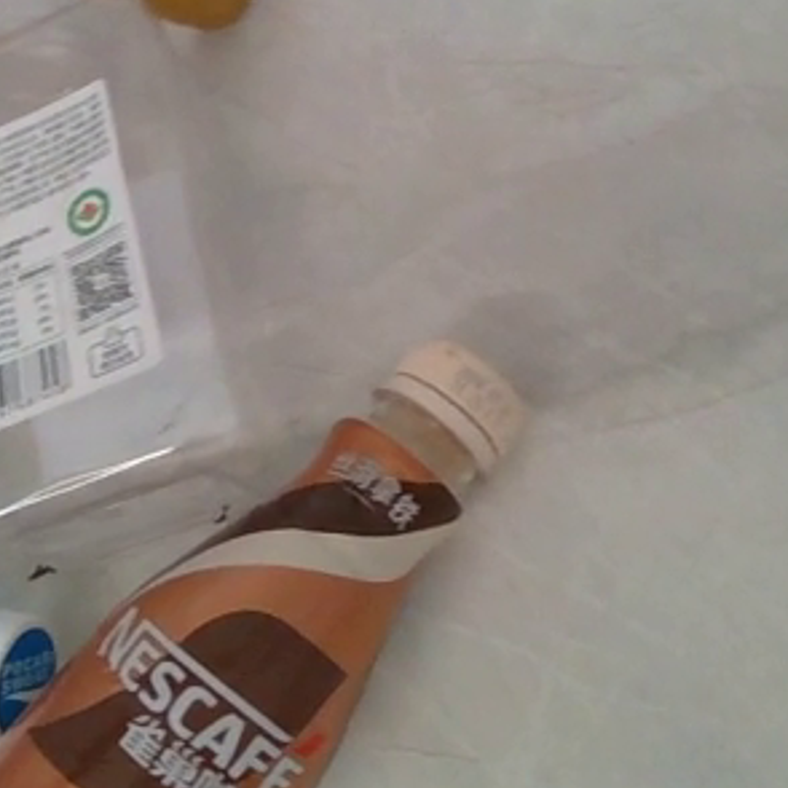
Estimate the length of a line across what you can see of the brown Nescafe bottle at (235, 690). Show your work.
Real size ≈ 5.2 cm
Opposite edges: (131, 599), (322, 767)
Size in pixels = sqrt((322 - 131)^2 + (767 - 599)^2) = 254 px
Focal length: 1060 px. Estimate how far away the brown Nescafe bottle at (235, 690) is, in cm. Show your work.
Depth = focal length * real size / size in pixels = 1060 * 5.2 / 254 = 21.7 cm
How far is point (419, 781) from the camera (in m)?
0.239
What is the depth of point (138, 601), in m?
0.221
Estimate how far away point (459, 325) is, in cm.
27.8
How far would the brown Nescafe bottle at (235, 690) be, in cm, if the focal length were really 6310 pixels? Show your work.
Depth = focal length * real size / size in pixels = 6310 * 5.2 / 254 = 129.2 cm
